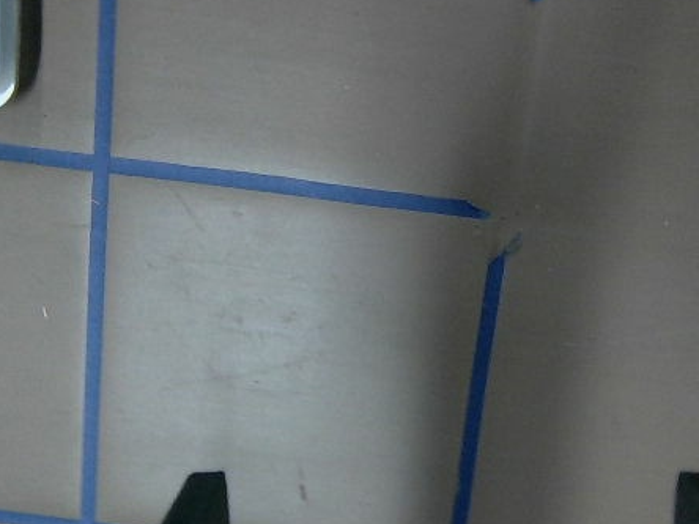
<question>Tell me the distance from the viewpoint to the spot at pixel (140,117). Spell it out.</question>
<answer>forty-three centimetres</answer>
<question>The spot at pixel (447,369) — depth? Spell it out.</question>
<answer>forty-five centimetres</answer>
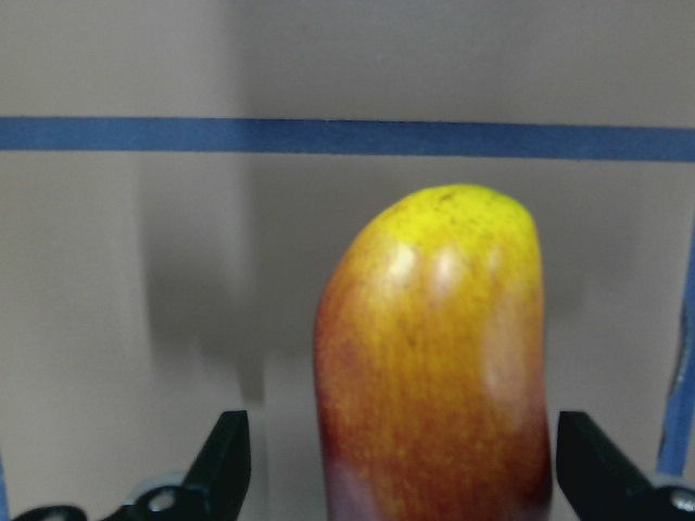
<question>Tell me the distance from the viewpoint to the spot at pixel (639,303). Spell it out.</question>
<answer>eighteen centimetres</answer>
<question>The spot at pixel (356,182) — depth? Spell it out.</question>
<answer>seventeen centimetres</answer>
